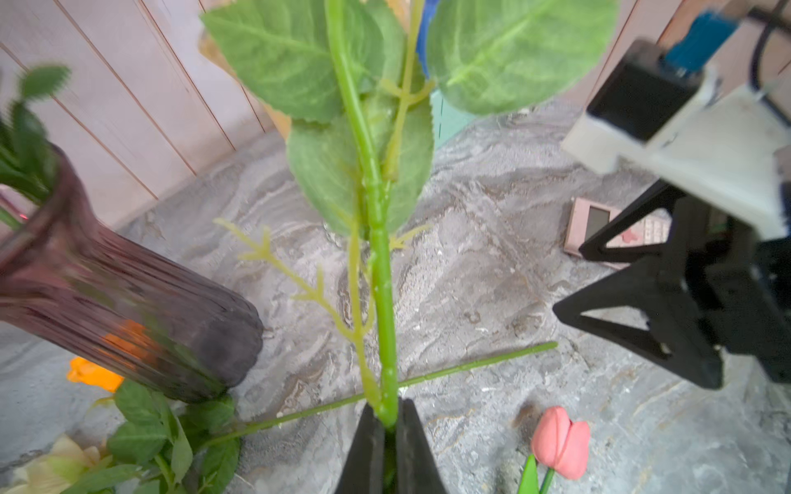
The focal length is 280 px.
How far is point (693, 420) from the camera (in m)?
0.241
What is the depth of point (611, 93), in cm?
12.4
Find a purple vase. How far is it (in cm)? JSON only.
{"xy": [89, 290], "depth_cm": 15.0}
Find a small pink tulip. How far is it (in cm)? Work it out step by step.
Location: (561, 438)
Edge pixels: (549, 467), (576, 422)
Apparent size = sqrt((576 - 549)**2 + (467 - 422)**2) = 52 px
Physical size ~ 3.9 cm
Depth = focal length * physical size / apparent size = 280 * 3.9 / 52 = 21.0 cm
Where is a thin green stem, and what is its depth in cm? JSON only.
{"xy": [380, 287], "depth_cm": 7.3}
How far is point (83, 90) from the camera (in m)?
0.341
